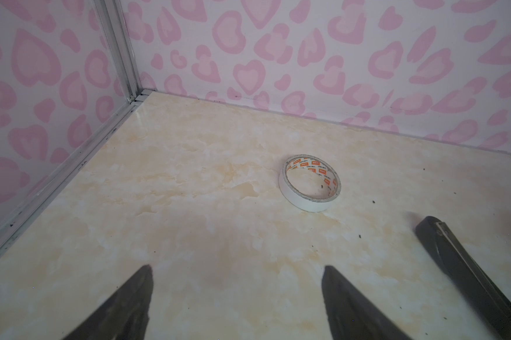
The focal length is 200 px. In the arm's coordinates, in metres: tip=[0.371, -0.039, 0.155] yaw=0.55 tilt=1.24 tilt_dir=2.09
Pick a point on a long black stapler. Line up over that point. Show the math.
Long black stapler: pixel (448, 253)
Going straight down, the gripper lands at: (220, 326)
Offset right in the picture ≈ 0.280 m
Offset up in the picture ≈ 0.065 m
Picture right, in the arm's axes = (cos(yaw), sin(yaw)) = (cos(0.55), sin(0.55)) = (0.853, 0.523)
Picture up, in the arm's axes = (-sin(yaw), cos(yaw)) = (-0.523, 0.853)
Move = offset right × picture right + offset up × picture up = 0.280 × (0.853, 0.523) + 0.065 × (-0.523, 0.853) = (0.205, 0.202) m
Target = tip + move = (0.371, -0.039) + (0.205, 0.202) = (0.576, 0.163) m
Distance to move = √(0.205² + 0.202²) = 0.288 m
Already lined up (within 0.02 m)? 0.288 ≥ 0.02, so no
